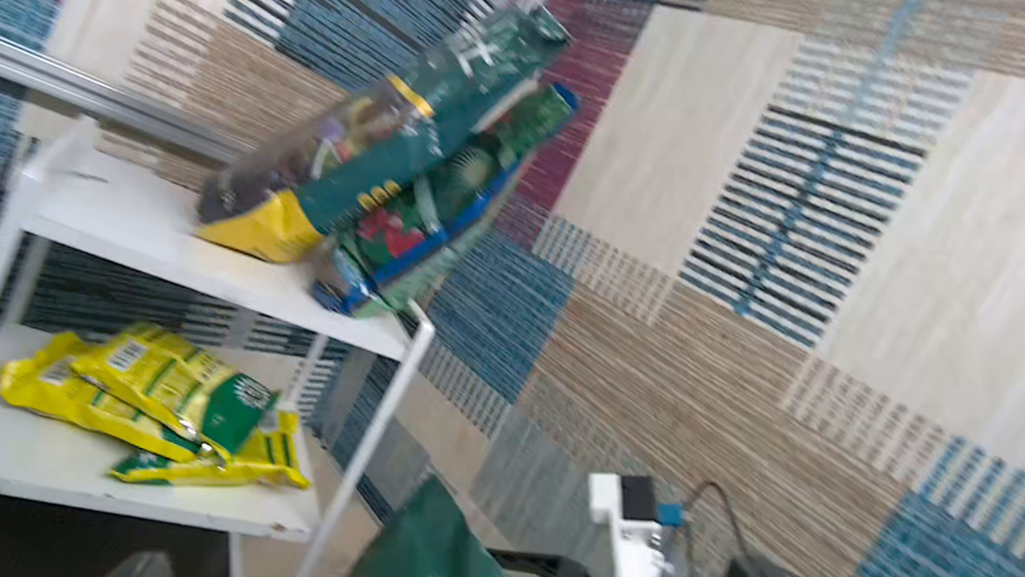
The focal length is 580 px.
What would the bag @ x=286, y=194 measure tip to tip? In centimeters, please. No need to be exact. Answer in JSON.
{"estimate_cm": 30}
gripper aperture needed for the bag @ x=286, y=194? In centimeters, please. No need to be exact. Answer in JSON.
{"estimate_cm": 8}
